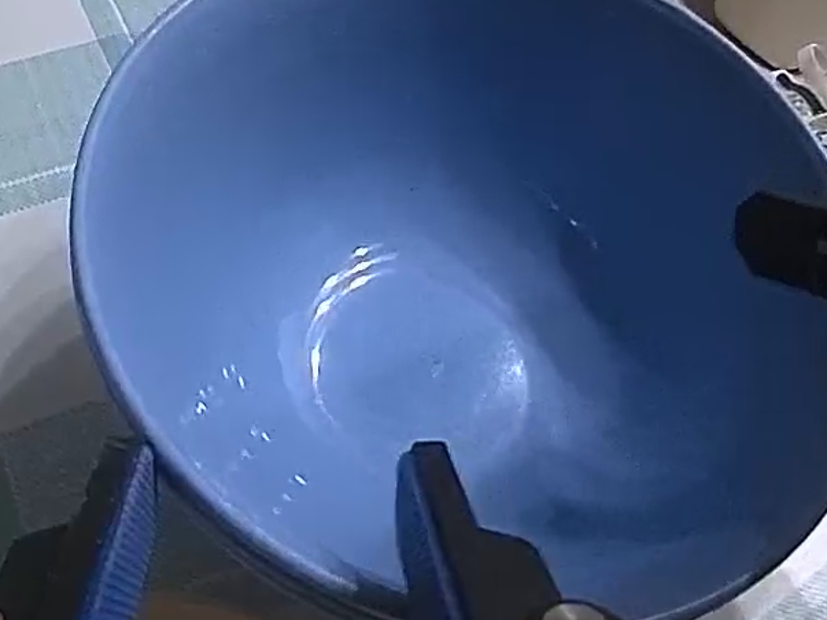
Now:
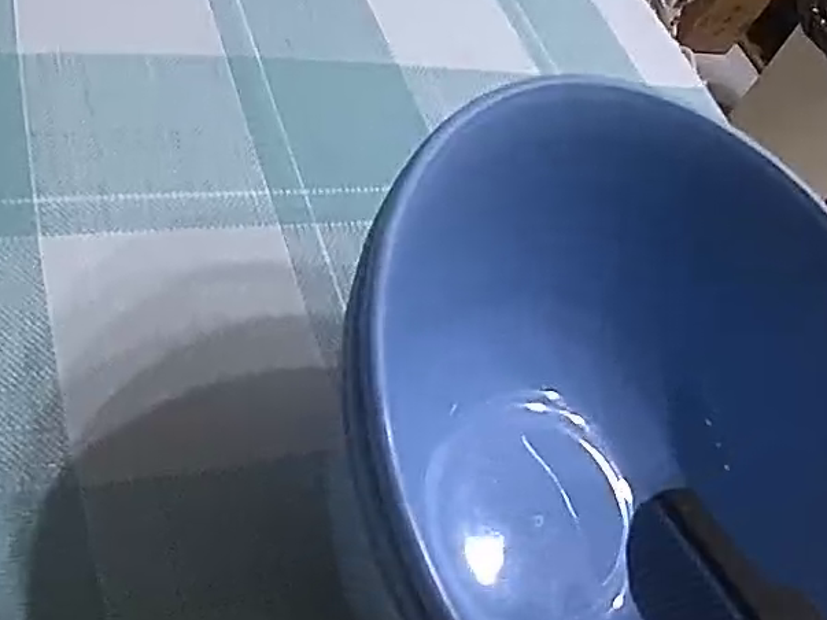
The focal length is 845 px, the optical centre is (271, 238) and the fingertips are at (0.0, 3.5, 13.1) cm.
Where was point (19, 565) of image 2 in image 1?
out of view
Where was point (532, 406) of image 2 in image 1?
[380, 269]
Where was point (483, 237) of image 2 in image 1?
[255, 117]
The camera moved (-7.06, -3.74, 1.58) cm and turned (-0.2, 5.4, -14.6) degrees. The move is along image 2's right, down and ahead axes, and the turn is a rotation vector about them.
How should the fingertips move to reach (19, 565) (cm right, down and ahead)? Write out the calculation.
Match in image 1: out of view, so can't triangulate
Depth by eye ≈ 21.4 cm
Right of the camera ≈ -7.0 cm
Down from the camera ≈ 9.1 cm
Offset = (right, down, depth) − fingertips = (-7.0, 9.1, 21.4) − (0.0, 3.5, 13.1) = (-7.0, 5.6, 8.3) cm
Would the fingertips close on that exact spot? no
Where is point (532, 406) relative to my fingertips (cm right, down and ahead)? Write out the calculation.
Match in image 1: (380, 269)
Lens distortion: small
Corrected for the turn = (380, 269) rotated by (0.2, -5.4, 14.6) degrees = (290, 282)
Disparity in x = 290 − 532 = -242 px
Pixels from centre = 290 − 271 = 19 px
Depth = (focal length × move right − pixels from centre × move ahead) ÷ disparity = (845 × (-7.06) − 19 × 1.58) ÷ (-242) = (-5965.7 − 30.02) ÷ (-242) = -5995.72 ÷ (-242) = 24.8 cm
Right of the camera ≈ 8.1 cm
Down from the camera ≈ 5.2 cm
Offset = (right, down, depth) − fingertips = (8.1, 5.2, 24.8) − (0.0, 3.5, 13.1) = (8.1, 1.7, 11.7) cm
Would the fingertips close on that exact spot? no
